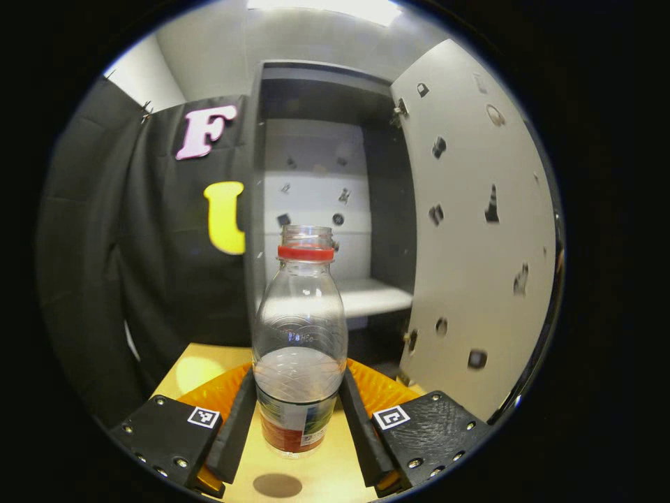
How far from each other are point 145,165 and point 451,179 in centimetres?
117.2

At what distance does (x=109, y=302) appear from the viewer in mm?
602

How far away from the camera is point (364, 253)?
0.722m

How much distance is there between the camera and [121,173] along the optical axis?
0.662 meters

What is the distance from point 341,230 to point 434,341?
0.456 m

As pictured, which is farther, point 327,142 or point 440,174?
point 327,142

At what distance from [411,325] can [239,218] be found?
2.323 ft

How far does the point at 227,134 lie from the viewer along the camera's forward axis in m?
0.794

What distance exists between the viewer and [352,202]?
0.698 m

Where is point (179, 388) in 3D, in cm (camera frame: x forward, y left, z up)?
(42.4, 44.6, -47.9)

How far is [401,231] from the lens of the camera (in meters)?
0.533

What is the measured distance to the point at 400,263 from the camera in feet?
1.772

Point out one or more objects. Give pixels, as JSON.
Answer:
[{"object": "wooden desk", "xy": [333, 475]}, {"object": "red neck ring", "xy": [306, 253]}]

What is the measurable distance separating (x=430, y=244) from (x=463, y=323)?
7.30 inches

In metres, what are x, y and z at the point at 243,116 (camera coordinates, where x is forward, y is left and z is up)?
(0.812, 0.397, 0.742)

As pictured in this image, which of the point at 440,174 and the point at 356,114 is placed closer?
the point at 440,174

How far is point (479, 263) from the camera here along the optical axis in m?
0.294

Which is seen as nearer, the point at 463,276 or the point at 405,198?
the point at 463,276
